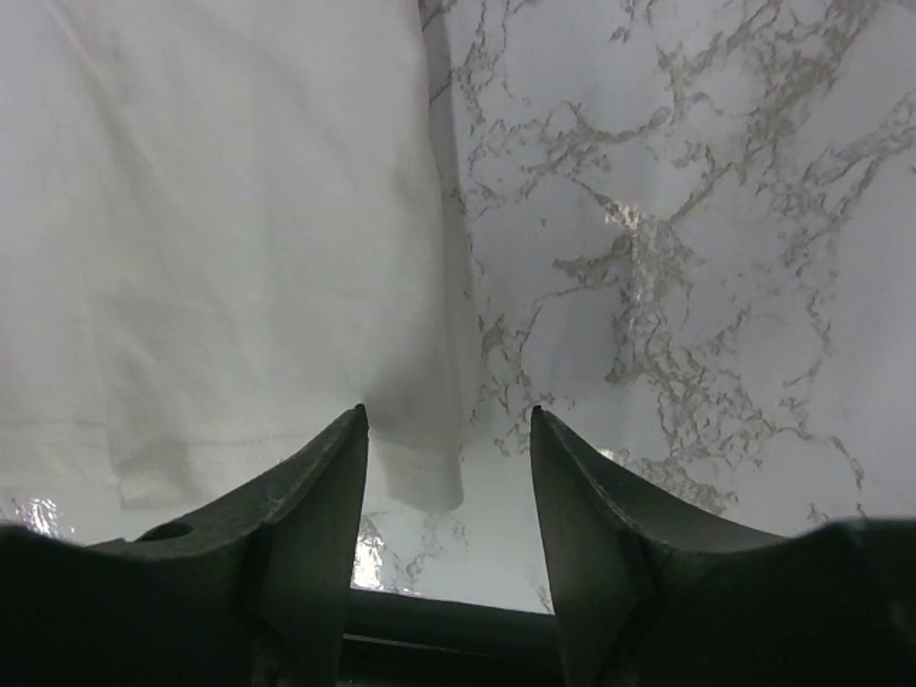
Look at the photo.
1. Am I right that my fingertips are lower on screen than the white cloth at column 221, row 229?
Yes.
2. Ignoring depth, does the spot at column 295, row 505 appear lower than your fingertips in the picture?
Yes.
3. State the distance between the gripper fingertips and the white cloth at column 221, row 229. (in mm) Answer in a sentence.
I estimate 82 mm.
